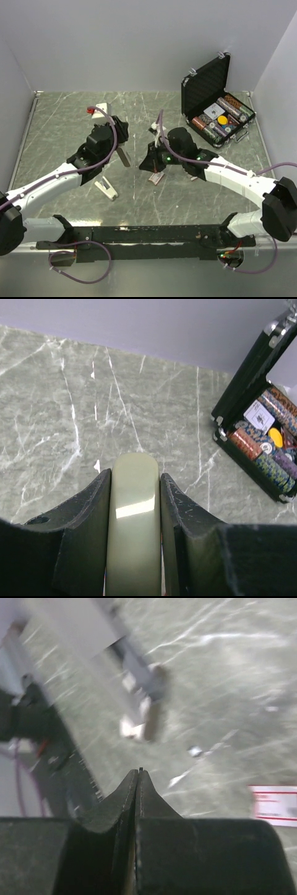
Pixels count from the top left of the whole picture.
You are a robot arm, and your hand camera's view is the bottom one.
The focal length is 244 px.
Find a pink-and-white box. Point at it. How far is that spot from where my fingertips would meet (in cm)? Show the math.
Where the fingertips would meet: at (138, 775), depth: about 14.9 cm
Pink-and-white box: at (291, 807), depth: about 23.1 cm
Ahead = object depth - fingertip depth = 23.1 - 14.9 = 8.2 cm
Right of the fingertips: about 14.4 cm
Down from the fingertips: about 4.1 cm
Straight-line distance = sqrt(ahead^2 + right^2 + down^2) = sqrt(8.2^2 + 14.4^2 + 4.1^2) = 17.1 cm
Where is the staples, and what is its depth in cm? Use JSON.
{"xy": [195, 751], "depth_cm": 30.1}
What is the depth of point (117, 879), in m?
0.07
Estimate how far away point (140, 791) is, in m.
0.11
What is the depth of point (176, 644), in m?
0.33
